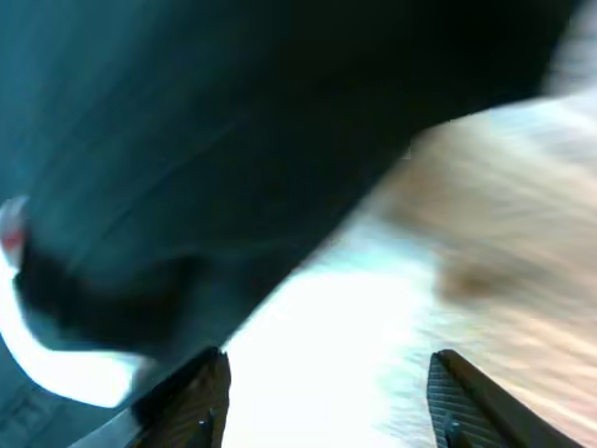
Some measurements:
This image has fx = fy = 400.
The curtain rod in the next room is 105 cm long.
Which one's further back, pixel (363, 64) or pixel (0, 235)?
Answer:
pixel (0, 235)
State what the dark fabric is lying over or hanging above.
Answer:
The dark fabric is over a bright, pale surface.
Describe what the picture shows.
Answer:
A blurry close-up shows dark, folded fabric across a bright white and tan background, with black gripper tips at the bottom edge.
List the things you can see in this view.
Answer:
dark cloth, pale surface, two black gripper fingers
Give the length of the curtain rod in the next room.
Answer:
The curtain rod in the next room is 105 cm long.
